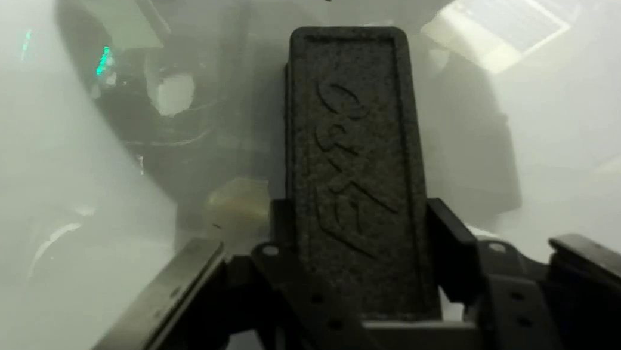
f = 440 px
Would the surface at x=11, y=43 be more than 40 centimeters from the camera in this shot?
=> No
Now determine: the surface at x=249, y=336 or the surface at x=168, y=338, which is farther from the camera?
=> The surface at x=249, y=336
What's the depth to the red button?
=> Not in this picture
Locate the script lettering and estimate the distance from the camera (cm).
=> x=343, y=177, 15.2 centimeters
